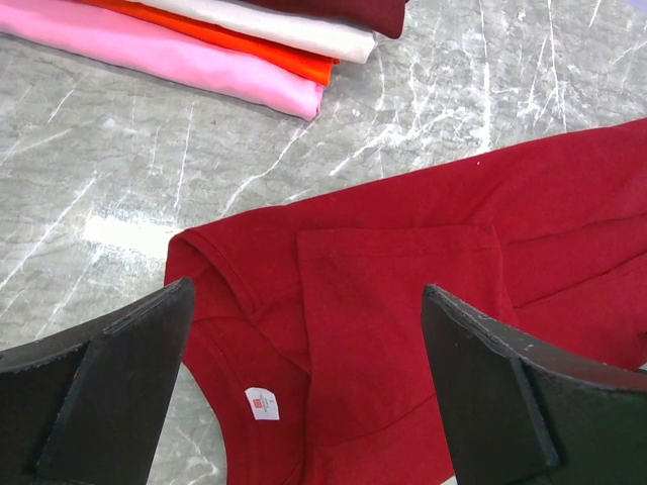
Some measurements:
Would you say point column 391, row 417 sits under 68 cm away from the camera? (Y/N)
Y
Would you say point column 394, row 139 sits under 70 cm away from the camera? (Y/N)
Y
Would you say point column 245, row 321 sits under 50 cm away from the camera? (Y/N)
Y
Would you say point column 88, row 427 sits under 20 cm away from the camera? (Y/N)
Y
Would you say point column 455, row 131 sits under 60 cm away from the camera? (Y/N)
Y
